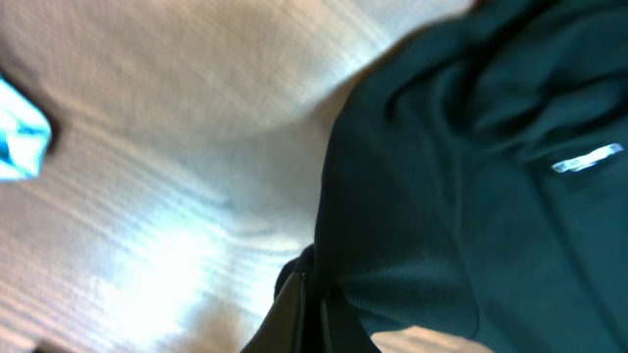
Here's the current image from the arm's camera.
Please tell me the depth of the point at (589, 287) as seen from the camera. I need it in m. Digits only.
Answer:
0.274
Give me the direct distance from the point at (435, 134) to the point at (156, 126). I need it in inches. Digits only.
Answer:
8.1
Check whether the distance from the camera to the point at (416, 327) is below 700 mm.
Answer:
yes
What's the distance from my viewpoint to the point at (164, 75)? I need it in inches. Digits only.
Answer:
8.5
